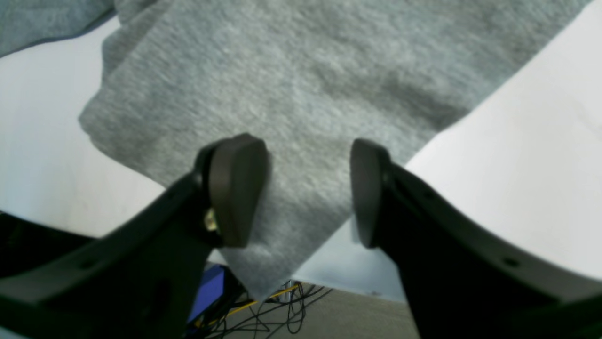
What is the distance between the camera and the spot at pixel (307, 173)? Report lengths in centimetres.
12.4 cm.
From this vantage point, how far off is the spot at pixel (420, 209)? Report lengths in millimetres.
70 mm.
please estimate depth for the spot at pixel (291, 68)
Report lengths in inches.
4.9 in.
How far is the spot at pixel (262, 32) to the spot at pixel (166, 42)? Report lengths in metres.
0.047 m.
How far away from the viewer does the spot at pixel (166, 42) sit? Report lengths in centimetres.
12.5 cm.
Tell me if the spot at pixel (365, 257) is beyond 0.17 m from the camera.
No.
